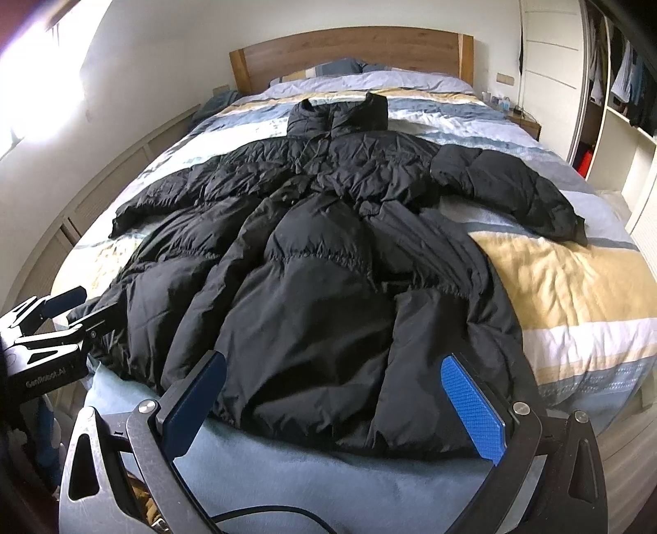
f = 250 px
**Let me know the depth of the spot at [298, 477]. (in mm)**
182 millimetres

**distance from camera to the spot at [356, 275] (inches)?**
10.0 inches

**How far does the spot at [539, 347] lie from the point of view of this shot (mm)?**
231 millimetres

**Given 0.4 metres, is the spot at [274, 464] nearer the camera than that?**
Yes

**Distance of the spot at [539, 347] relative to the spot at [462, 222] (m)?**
0.231 metres

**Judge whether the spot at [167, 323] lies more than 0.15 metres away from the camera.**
Yes

